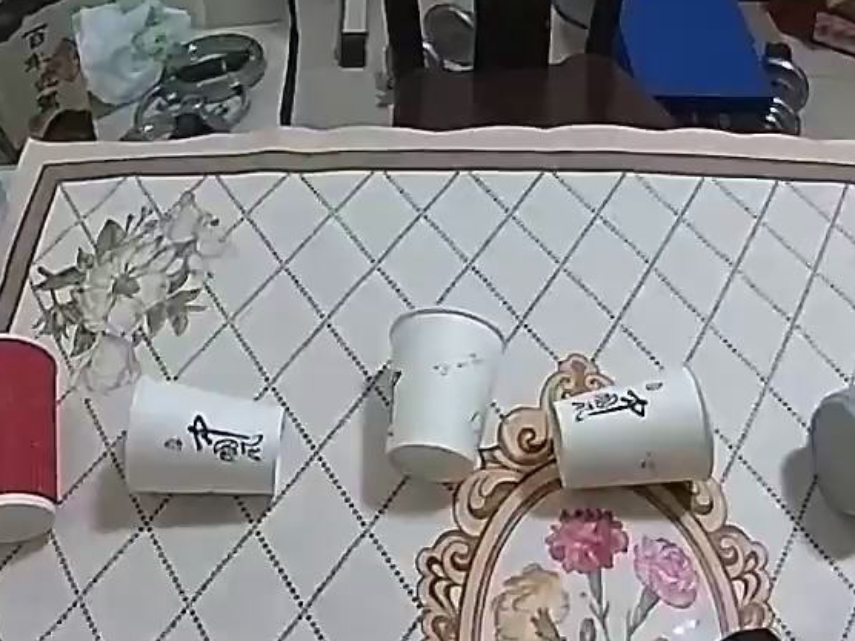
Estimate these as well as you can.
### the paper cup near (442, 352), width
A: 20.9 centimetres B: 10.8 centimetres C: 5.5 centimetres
C

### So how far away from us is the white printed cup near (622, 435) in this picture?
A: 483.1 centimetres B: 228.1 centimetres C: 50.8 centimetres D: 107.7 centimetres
C

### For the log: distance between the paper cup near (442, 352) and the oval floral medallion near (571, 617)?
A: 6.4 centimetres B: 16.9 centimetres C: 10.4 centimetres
B

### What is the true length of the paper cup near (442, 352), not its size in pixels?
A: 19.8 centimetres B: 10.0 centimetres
B

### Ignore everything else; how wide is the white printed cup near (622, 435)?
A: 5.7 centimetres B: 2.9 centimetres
A

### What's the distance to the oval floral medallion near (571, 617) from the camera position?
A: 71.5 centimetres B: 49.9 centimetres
B

